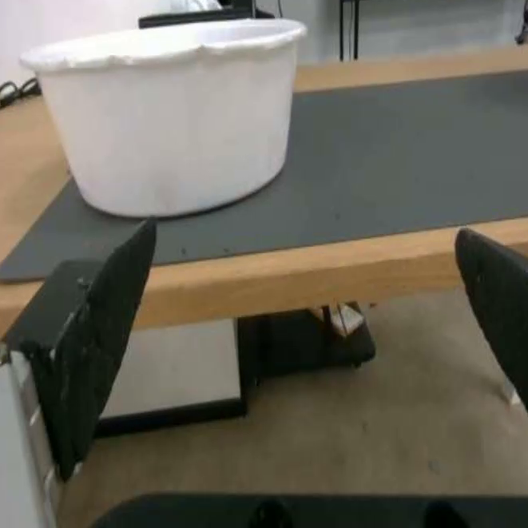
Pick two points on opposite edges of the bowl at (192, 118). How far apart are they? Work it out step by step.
True span ≈ 17.9 cm
Opposite edges: (58, 132), (290, 109)
Span in the image = √((290 − 58)² + (132 − 109)²) = 233 px
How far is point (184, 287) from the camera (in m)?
0.246
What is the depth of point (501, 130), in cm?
39.4
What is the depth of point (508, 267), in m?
0.097
